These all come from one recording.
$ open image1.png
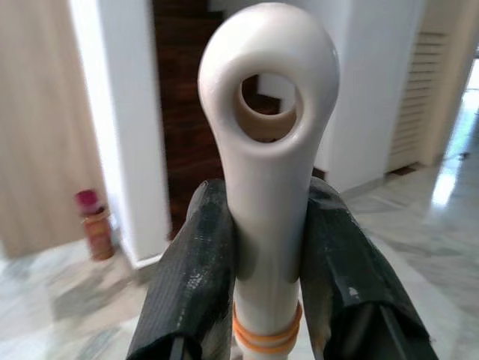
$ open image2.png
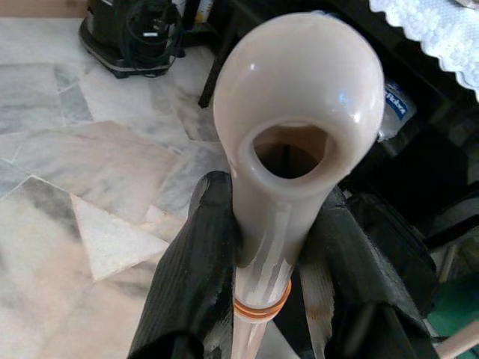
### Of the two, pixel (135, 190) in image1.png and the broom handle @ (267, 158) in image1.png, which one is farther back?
Pixel (135, 190) in image1.png.

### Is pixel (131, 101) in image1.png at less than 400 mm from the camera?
No.

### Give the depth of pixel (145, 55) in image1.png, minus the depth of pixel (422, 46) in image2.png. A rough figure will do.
171 mm.

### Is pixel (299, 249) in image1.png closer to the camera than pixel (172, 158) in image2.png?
Yes.

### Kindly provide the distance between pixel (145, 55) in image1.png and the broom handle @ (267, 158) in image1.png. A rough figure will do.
About 961 mm.

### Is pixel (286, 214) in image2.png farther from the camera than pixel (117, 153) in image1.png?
No.

